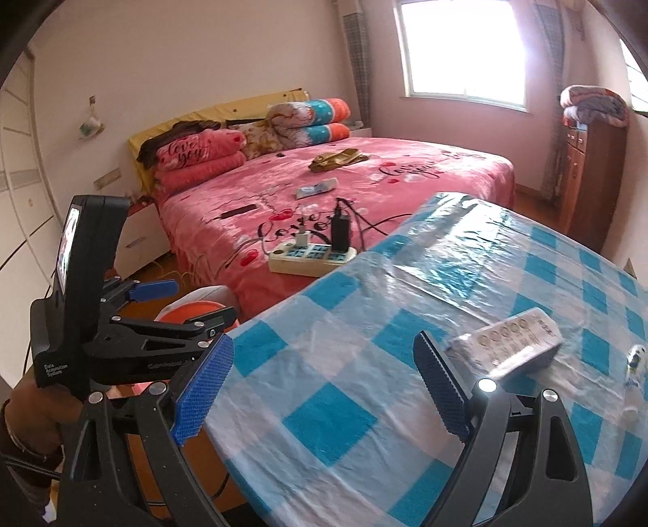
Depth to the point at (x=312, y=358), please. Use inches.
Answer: It's roughly 8.7 in from the lens.
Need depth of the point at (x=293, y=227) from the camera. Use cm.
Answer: Somewhere near 69.0 cm.
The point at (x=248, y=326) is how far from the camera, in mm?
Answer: I'd say 267 mm.
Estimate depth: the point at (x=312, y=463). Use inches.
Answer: Roughly 5.6 in.
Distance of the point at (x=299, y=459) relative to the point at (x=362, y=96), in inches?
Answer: Roughly 132.3 in.
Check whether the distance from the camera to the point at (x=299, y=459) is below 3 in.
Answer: no
